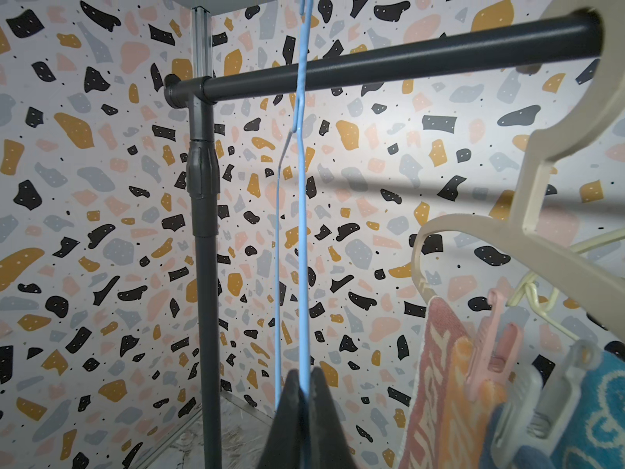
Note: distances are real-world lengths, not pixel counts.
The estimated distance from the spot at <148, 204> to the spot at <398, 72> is 59.2 centimetres.
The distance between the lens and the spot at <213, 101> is 25.1 centimetres.
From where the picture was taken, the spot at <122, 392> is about 57.9 centimetres away.
